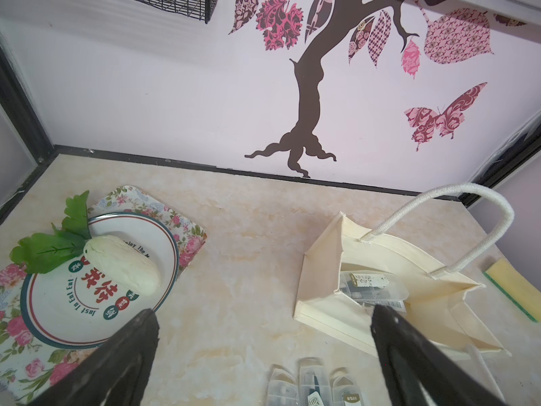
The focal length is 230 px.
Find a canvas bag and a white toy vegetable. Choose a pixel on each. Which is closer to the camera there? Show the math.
Canvas bag: at (351, 247), depth ~ 37.6 cm
White toy vegetable: at (109, 254), depth ~ 32.7 cm
Comparison: 32.7 < 37.6
Closer to the camera: white toy vegetable
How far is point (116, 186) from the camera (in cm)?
46.7
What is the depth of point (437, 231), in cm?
59.9
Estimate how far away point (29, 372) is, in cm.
27.2
